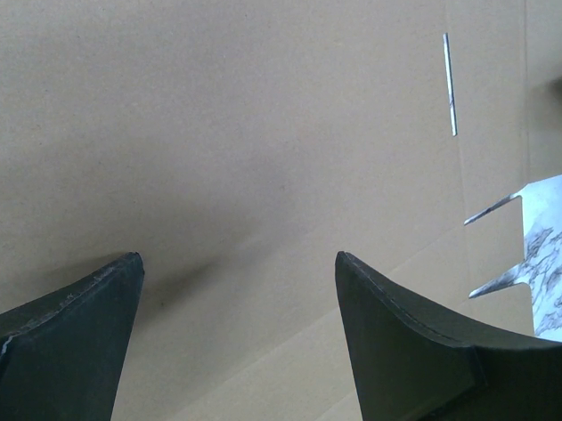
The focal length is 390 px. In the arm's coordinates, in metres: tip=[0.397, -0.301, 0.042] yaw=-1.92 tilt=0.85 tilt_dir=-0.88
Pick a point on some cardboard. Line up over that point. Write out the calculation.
Cardboard: at (208, 131)
Where the gripper would land: (212, 247)
Offset right in the image ≈ -0.001 m
Offset up in the image ≈ 0.051 m
Image right, in the arm's axes = (cos(yaw), sin(yaw)) = (cos(-1.92), sin(-1.92)) = (-0.342, -0.940)
Image up, in the arm's axes = (-sin(yaw), cos(yaw)) = (0.940, -0.342)
Move = offset right * image right + offset up * image up = -0.001 * (-0.342, -0.940) + 0.051 * (0.940, -0.342) = (0.048, -0.017) m
New position = tip + move = (0.397, -0.301) + (0.048, -0.017) = (0.445, -0.318) m
Length of the move = sqrt(0.048^2 + (-0.017)^2) = 0.051 m
Already lined up (within 0.02 m)? 0.051 >= 0.02, so no
